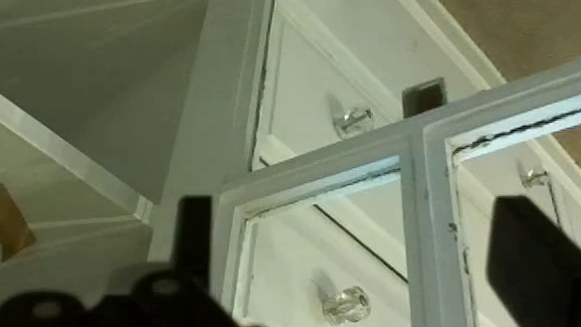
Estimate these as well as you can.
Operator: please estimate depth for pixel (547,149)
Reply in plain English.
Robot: Along the camera's viewing axis, pixel (547,149) is 121.4 cm out.
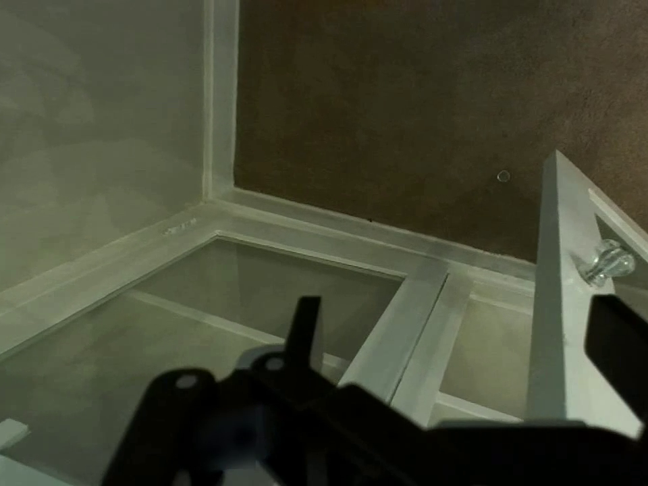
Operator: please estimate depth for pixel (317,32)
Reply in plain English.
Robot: Along the camera's viewing axis, pixel (317,32) is 90.5 cm out.
